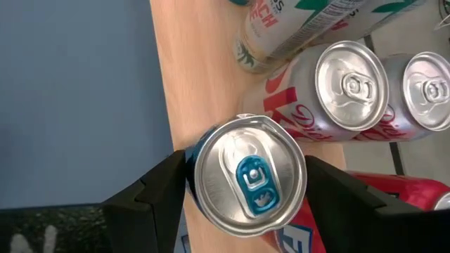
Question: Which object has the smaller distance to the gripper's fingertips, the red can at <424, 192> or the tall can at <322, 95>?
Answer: tall can

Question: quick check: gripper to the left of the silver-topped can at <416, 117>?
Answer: Yes

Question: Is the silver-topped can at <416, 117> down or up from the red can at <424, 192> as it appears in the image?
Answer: up

